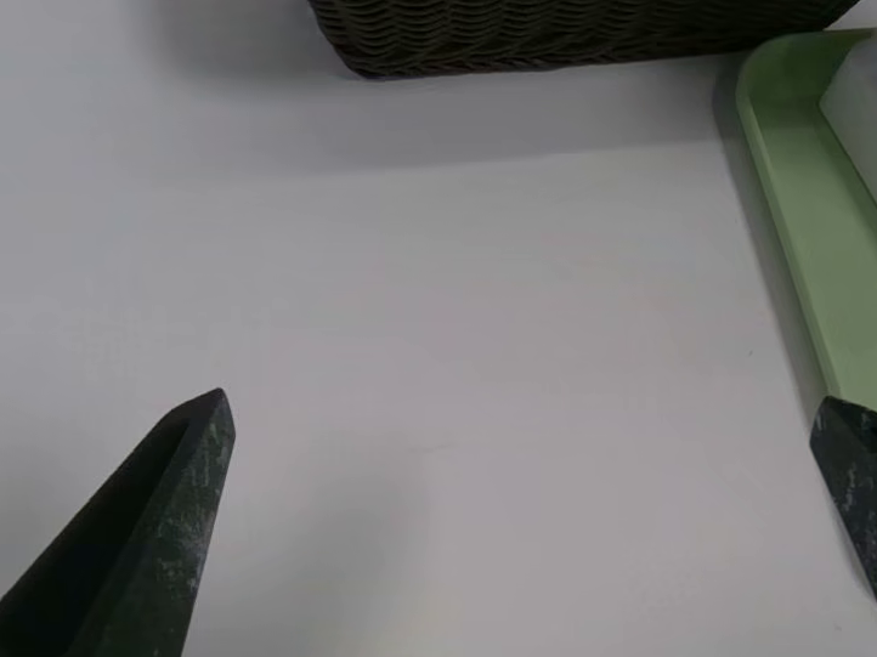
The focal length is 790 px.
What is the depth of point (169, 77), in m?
0.35
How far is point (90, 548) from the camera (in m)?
0.09
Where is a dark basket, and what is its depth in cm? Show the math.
Pixel: (400, 38)
Edges: (328, 38), (767, 38)
Span in the image = 767 - 328 = 439 px
True span ~ 19.5 cm
Distance from the camera = focal length * true span / span in the image = 790 * 19.5 / 439 = 35.1 cm
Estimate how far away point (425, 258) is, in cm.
31.6
